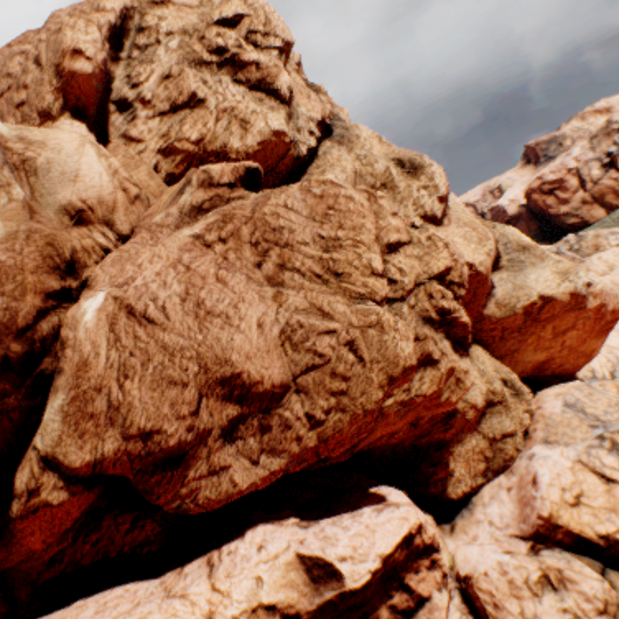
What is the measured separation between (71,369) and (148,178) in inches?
366

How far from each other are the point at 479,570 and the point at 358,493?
428cm

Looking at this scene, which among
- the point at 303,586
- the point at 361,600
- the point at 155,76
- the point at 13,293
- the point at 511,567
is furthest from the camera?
the point at 155,76

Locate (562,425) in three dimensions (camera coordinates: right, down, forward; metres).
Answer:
(8.82, 3.99, 20.76)

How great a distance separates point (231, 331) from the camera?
13680 mm

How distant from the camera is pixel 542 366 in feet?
79.4

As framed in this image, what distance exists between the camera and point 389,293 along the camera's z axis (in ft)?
55.1

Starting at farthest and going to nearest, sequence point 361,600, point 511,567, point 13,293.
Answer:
point 511,567 > point 361,600 > point 13,293

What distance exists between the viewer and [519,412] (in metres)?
21.6

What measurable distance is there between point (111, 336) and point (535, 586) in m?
14.4

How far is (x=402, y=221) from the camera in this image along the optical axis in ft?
58.6

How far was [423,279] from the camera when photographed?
17802 mm

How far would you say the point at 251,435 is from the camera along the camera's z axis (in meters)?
14.4

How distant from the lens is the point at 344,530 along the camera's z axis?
15.1 metres

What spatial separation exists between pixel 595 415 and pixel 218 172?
16194 millimetres

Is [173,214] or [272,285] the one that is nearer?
[272,285]

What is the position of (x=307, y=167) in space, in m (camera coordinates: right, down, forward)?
(-0.19, -6.04, 21.81)

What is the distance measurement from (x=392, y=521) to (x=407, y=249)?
8212 millimetres

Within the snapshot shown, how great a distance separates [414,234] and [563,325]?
27.9 feet

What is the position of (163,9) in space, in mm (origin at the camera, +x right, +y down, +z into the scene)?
(-6284, -13011, 21026)

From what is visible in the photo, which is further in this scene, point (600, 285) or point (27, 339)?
point (600, 285)

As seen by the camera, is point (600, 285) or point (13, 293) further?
point (600, 285)

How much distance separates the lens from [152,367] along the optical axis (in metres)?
13.0
